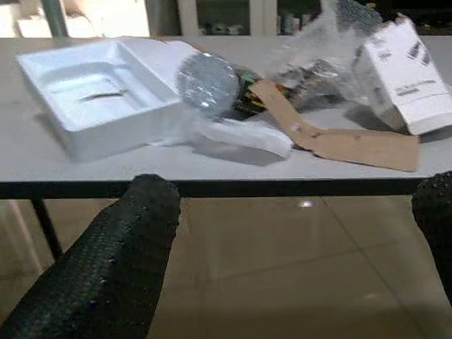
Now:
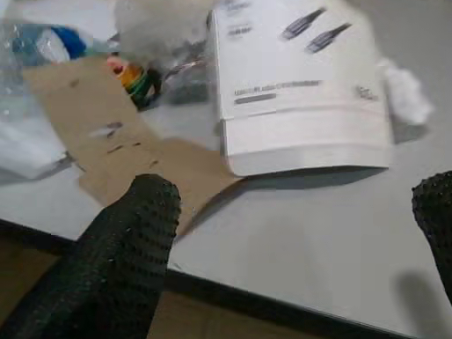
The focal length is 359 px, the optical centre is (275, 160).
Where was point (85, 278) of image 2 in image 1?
on the gripper
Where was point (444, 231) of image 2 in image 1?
on the gripper
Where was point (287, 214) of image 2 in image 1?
[448, 150]
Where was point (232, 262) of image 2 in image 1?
[451, 170]
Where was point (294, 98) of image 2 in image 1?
[427, 90]
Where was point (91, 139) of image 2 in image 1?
[294, 132]
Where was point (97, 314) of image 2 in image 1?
on the gripper
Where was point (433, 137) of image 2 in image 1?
out of view
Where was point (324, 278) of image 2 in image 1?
out of view
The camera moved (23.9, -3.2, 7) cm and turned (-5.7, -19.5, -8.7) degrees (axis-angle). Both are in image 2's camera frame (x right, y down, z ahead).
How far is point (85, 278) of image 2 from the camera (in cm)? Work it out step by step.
In image 1: it moves with the camera, so can't triangulate
Depth ≈ 5.8 cm
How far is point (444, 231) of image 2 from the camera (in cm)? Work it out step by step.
In image 1: it moves with the camera, so can't triangulate
Depth ≈ 8.7 cm
